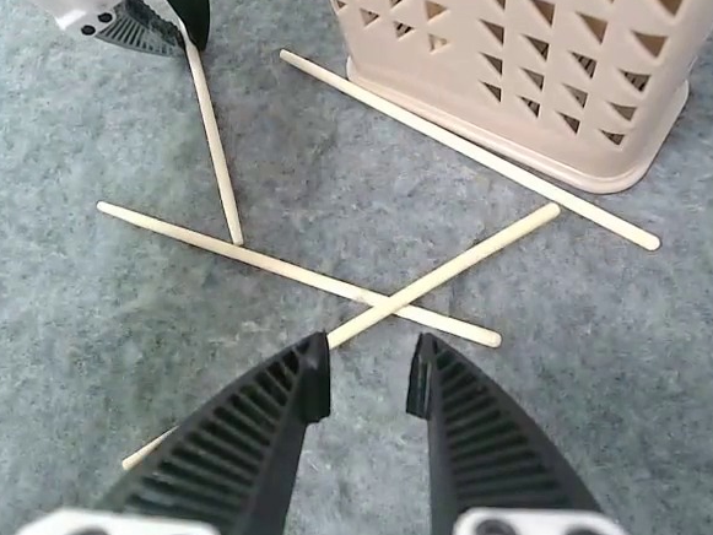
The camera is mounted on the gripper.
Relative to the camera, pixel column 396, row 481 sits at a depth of 20.3 cm.
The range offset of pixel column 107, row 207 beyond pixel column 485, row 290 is 5.6 cm.
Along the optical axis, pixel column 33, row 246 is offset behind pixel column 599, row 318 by 7.3 cm.
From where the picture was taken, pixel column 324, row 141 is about 25.7 cm away.
